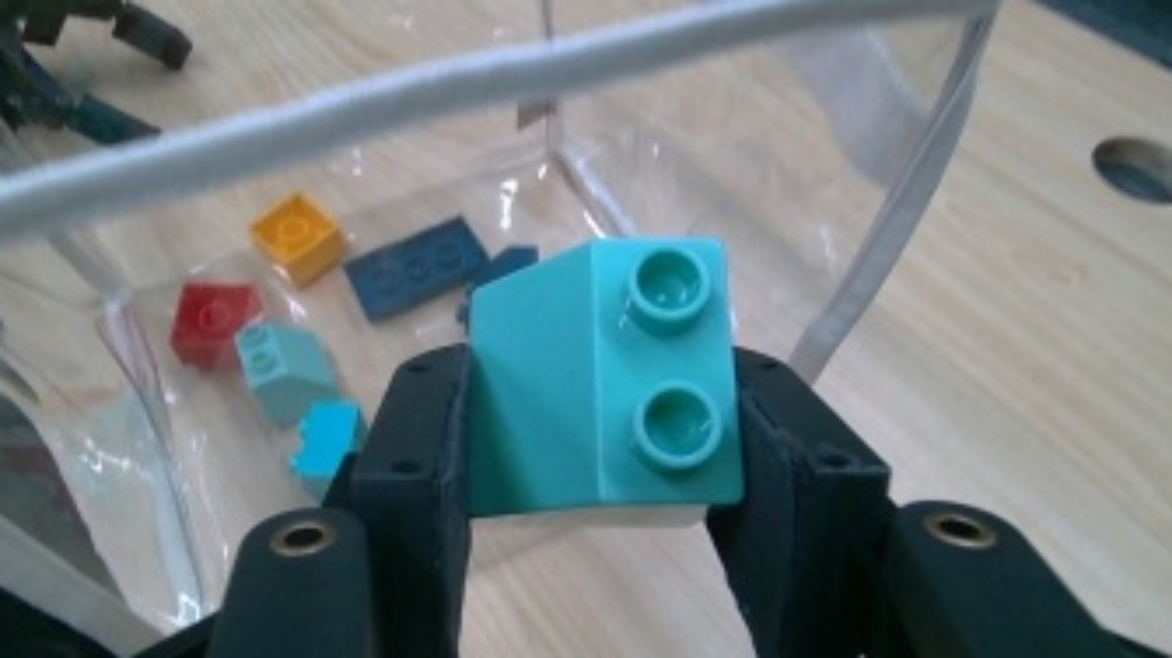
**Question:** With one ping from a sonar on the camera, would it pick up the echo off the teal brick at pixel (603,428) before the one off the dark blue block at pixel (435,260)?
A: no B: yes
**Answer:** B

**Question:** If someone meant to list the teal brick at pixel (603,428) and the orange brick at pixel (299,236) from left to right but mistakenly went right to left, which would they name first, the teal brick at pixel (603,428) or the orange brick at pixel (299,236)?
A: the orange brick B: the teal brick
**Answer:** B

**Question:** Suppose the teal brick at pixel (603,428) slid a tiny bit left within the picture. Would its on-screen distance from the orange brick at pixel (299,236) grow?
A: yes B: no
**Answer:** B

